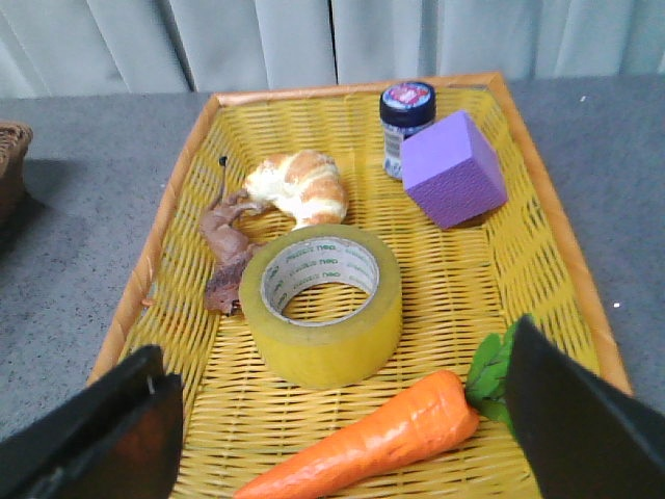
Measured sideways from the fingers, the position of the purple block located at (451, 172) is 3.4 inches to the right.
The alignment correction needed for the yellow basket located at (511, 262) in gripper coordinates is 5.1 inches to the right and 3.1 inches down.
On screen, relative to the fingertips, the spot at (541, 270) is higher.
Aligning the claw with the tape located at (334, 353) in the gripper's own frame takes 0.1 inches to the left and 4.2 inches down.
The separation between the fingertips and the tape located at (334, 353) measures 8.0 inches.
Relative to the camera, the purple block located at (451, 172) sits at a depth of 15.0 inches.
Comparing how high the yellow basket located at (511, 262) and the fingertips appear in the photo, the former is higher.
